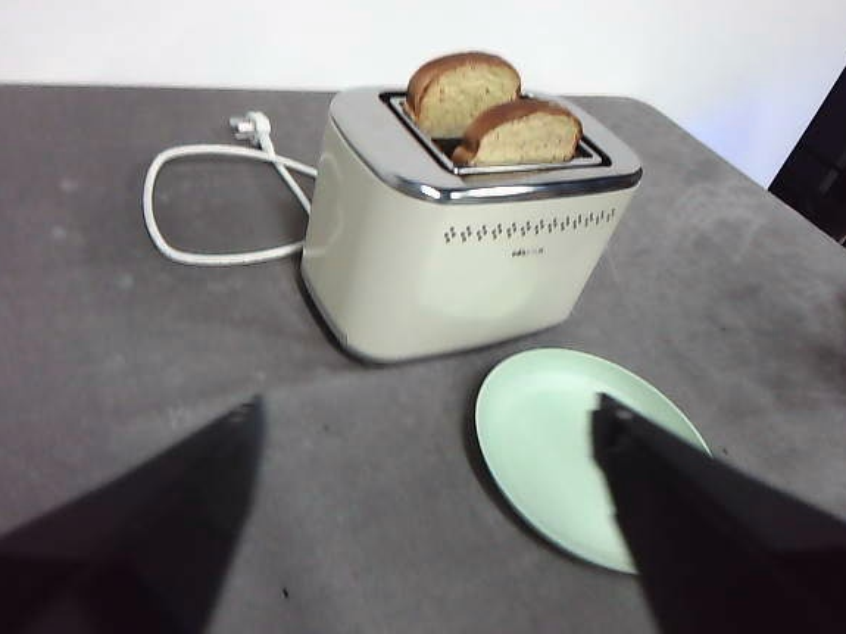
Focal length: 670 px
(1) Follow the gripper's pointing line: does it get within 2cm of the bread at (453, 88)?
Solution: No.
